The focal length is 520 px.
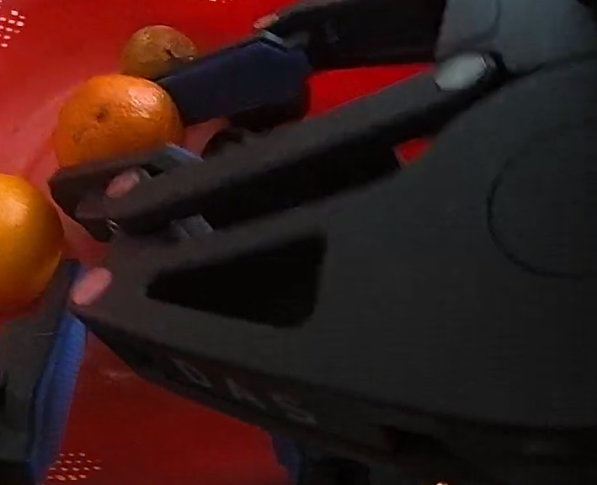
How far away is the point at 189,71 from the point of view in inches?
5.23

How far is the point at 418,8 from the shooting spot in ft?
0.338

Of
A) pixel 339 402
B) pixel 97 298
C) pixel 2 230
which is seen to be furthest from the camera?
pixel 2 230

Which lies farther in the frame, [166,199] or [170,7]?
[170,7]

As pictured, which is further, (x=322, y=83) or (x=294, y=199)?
(x=322, y=83)

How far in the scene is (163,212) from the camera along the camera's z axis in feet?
0.253

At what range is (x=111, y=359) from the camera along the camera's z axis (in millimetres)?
135

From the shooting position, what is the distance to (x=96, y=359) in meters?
0.133

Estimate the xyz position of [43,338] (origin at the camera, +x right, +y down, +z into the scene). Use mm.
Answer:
(-43, 18, 81)

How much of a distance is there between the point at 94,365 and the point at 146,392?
17 millimetres

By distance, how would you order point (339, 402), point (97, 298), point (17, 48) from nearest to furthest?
point (339, 402), point (97, 298), point (17, 48)

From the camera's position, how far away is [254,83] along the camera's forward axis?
130 mm

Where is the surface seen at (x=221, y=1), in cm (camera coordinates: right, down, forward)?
(-2.5, -8.6, 17.1)

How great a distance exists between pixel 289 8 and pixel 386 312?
0.101m

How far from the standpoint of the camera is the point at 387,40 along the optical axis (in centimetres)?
11.4

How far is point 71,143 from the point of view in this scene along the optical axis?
0.410ft

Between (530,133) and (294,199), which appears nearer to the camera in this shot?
(530,133)

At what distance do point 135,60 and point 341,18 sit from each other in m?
0.077

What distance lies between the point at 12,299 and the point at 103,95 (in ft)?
0.194

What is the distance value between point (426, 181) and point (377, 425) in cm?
2.4

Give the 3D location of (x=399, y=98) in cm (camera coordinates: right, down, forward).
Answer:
(1.4, -1.8, 6.5)

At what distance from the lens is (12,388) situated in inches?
2.76
